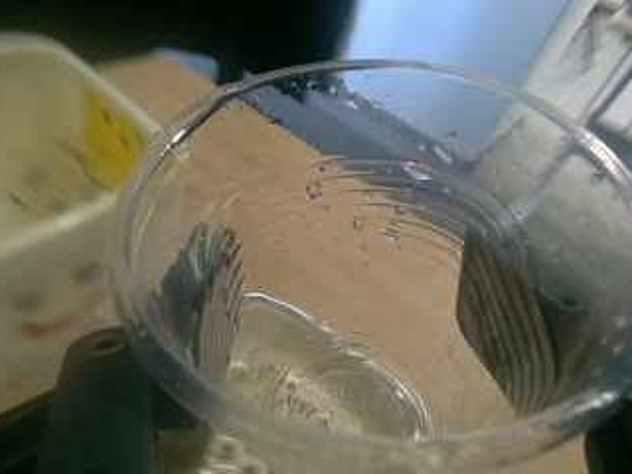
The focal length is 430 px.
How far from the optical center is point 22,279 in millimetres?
188

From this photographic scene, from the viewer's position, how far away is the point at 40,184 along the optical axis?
30.8 cm

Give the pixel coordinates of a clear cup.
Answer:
(390, 267)

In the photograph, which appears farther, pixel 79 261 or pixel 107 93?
pixel 107 93

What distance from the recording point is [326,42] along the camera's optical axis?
1.754 meters

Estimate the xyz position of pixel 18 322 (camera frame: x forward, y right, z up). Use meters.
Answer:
(0.202, -0.141, -0.041)

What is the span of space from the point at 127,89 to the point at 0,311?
405mm

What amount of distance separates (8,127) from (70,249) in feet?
0.483

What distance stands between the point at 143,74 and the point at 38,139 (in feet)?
0.976

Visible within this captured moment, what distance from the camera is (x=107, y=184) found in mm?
288

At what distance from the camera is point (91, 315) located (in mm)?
234

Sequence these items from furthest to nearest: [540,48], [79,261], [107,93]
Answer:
[540,48], [107,93], [79,261]

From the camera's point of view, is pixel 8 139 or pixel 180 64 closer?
pixel 8 139

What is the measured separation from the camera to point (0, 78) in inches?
10.60

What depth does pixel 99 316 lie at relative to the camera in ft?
0.788

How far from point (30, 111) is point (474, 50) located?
5.523ft

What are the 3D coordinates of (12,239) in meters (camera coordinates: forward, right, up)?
(0.177, -0.126, -0.001)

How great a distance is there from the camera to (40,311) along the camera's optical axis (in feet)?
0.679
